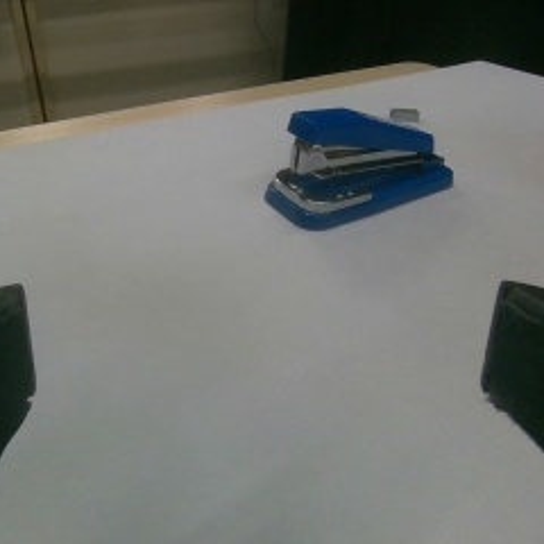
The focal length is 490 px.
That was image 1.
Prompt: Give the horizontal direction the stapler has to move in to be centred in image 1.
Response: left

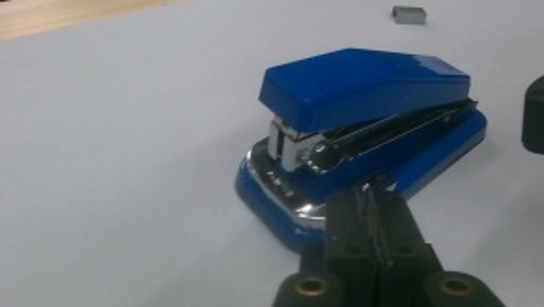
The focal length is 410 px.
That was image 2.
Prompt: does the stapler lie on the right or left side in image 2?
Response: right

